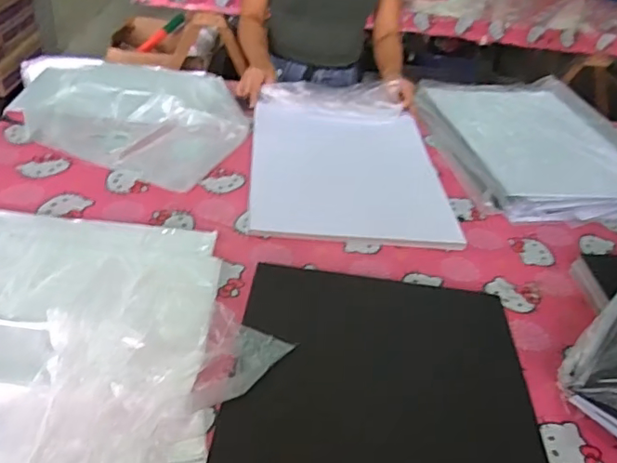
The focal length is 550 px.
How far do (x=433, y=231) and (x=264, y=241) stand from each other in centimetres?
31.4

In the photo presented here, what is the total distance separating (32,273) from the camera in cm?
79.2

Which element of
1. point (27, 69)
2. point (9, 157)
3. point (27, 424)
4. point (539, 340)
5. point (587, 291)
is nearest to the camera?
point (27, 424)

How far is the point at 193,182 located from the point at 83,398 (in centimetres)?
53.7

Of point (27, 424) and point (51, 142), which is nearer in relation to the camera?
point (27, 424)

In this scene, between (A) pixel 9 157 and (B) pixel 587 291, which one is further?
(A) pixel 9 157

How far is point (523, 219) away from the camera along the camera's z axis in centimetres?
109.5

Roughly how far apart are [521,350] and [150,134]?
0.848 metres

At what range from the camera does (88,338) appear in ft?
2.187

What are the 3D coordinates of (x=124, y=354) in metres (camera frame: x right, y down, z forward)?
(-0.217, 0.146, 0.665)

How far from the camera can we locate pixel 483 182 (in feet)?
3.867

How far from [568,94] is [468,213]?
0.710 meters

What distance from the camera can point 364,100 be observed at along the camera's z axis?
55.07 inches

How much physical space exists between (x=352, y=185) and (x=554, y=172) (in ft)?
1.673

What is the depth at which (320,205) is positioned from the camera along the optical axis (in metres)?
1.028

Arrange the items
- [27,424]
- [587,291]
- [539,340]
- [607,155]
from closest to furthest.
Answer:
1. [27,424]
2. [539,340]
3. [587,291]
4. [607,155]

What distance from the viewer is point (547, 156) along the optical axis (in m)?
1.288

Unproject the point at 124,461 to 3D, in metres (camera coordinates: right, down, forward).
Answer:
(-0.199, 0.249, 0.607)

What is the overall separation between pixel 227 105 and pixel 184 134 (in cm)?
16.9

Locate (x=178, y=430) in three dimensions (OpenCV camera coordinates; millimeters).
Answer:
(-148, 229, 641)

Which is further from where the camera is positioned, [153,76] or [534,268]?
[153,76]

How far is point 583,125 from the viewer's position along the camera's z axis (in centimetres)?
135.6

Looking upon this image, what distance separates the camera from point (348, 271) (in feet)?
3.004
